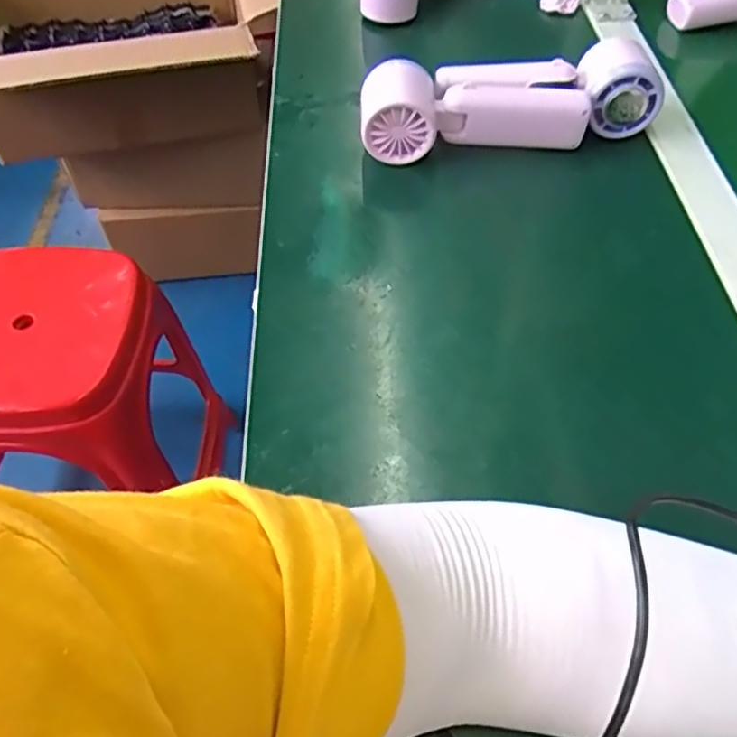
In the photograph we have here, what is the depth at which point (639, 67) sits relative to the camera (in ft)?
1.577

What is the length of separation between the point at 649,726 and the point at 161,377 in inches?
39.89

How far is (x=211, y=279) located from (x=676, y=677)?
1344 mm

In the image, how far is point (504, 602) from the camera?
0.239 meters

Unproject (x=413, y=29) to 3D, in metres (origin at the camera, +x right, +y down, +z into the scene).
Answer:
(0.043, -0.324, 0.631)

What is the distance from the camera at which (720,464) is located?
1.141 ft

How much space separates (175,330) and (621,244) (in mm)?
745

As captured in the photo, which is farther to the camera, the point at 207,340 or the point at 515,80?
the point at 207,340

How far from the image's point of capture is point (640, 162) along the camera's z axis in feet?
1.652

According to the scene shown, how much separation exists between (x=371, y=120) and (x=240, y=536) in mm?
355

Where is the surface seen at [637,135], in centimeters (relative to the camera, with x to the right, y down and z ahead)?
(20.8, -18.1, 51.4)

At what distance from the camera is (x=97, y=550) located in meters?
0.163

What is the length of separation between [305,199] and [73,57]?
2.544ft

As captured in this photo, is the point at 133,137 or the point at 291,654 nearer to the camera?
the point at 291,654

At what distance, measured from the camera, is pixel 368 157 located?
0.505m

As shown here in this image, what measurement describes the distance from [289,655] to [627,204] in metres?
0.411

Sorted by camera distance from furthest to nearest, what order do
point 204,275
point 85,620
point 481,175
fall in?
point 204,275
point 481,175
point 85,620

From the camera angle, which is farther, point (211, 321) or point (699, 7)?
point (211, 321)

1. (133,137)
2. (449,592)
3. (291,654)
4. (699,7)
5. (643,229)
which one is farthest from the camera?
(133,137)

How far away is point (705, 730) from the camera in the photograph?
24.4 cm

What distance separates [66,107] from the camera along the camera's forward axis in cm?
97.1

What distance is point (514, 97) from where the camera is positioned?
479 mm

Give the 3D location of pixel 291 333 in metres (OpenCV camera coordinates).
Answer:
(-0.048, -0.021, 0.404)
